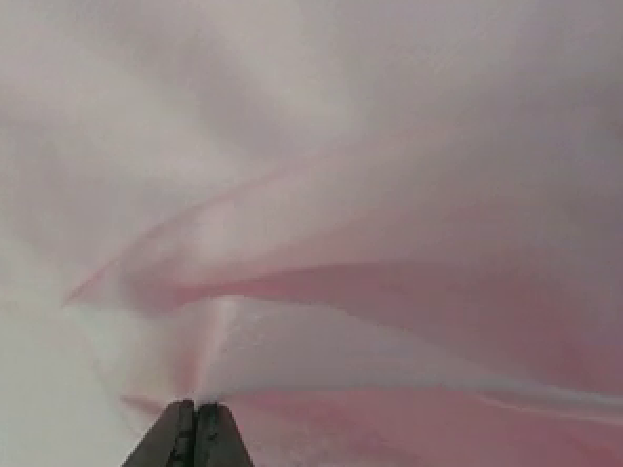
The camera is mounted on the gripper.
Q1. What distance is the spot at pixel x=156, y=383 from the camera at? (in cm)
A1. 19.8

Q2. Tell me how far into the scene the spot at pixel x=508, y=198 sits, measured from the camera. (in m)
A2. 0.176

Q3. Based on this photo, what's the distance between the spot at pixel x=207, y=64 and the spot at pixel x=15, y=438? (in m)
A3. 0.113

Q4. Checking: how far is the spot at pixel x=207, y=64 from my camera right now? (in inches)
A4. 6.7

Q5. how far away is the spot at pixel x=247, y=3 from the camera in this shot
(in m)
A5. 0.166

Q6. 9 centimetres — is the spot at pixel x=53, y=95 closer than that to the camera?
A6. Nope.

